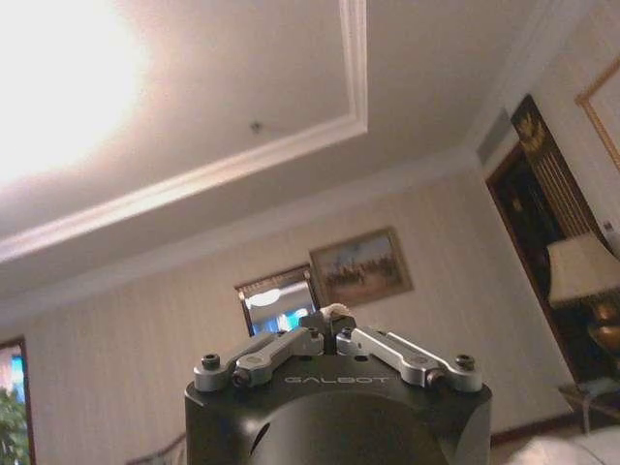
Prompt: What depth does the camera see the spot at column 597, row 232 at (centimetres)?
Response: 221.2 cm.

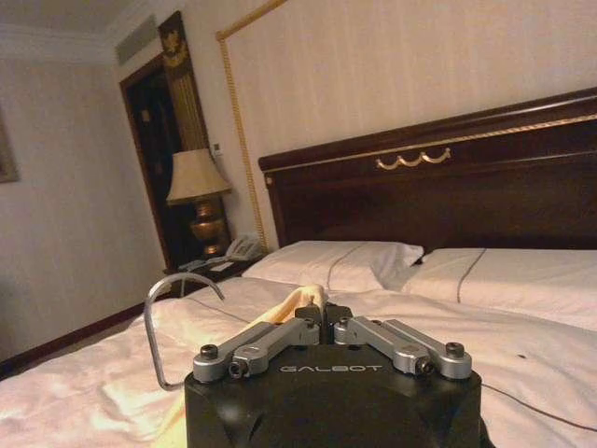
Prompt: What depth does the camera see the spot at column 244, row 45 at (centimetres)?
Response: 221.2 cm.

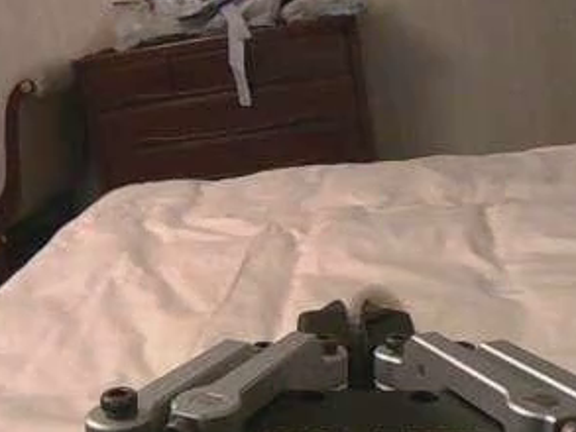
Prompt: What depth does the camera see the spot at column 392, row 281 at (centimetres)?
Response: 100.6 cm.

